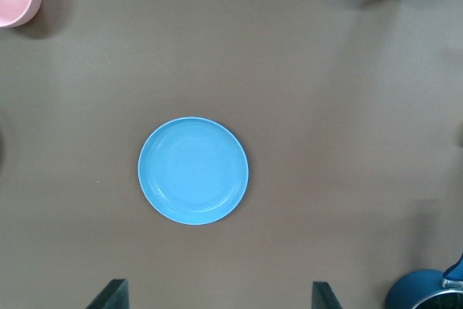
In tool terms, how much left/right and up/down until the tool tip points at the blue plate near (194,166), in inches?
Needs 3.0 inches to the left and 1.1 inches up to point at the blue plate.
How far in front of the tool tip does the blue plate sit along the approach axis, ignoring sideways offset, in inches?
About 16.8 inches along the axis.
